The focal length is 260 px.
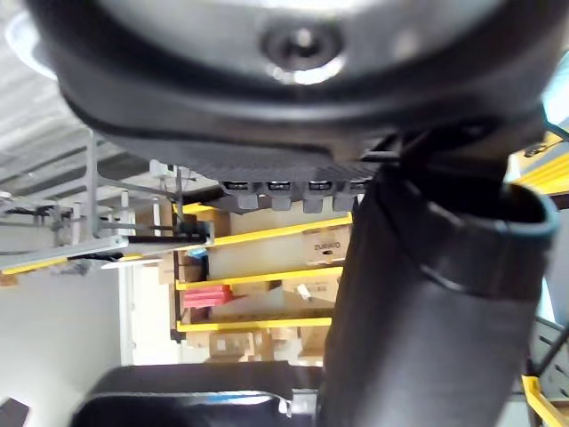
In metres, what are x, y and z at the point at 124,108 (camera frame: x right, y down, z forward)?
(-0.027, -0.020, 0.042)

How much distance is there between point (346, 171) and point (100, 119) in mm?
49

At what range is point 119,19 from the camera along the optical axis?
3.4 cm

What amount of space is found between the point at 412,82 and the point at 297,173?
34 mm

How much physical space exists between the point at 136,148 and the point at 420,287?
5.8 centimetres

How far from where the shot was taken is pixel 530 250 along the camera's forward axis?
39 millimetres

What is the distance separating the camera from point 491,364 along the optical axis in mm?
45

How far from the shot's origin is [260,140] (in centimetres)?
4.5

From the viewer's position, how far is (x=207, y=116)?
0.042 meters

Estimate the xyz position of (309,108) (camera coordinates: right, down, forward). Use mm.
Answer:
(2, -19, 41)

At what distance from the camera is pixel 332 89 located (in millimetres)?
39

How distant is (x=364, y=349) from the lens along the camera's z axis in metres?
0.052

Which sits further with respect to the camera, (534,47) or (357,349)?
(357,349)

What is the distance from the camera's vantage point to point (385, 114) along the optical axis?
41 millimetres

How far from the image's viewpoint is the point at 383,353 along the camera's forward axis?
0.049m

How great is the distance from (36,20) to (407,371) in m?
0.077

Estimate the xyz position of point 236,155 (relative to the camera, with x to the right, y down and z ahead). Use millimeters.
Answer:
(-12, -15, 52)
